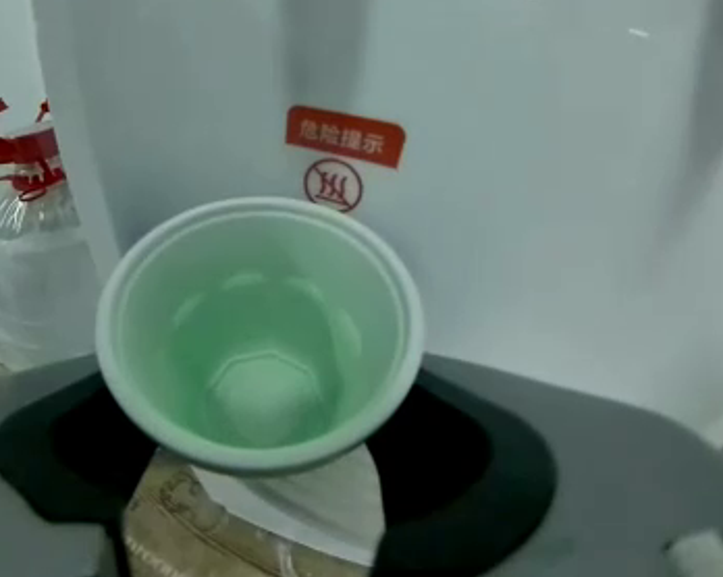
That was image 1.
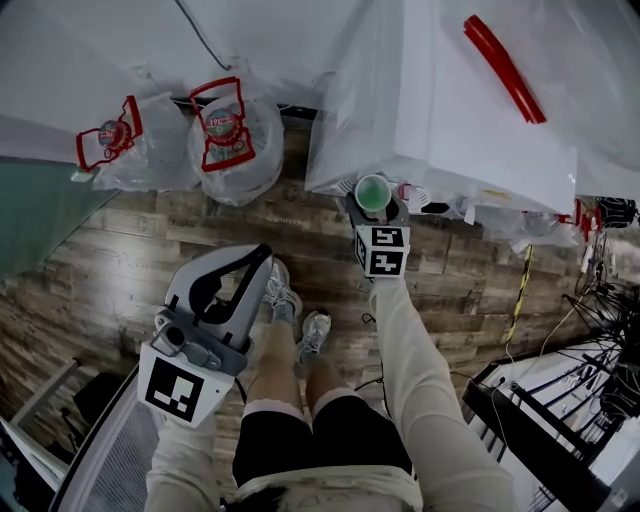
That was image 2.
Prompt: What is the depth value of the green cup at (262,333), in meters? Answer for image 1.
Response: 0.100m

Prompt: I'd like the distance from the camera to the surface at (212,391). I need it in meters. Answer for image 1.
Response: 0.097m

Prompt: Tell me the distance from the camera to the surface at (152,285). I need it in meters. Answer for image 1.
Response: 0.072m

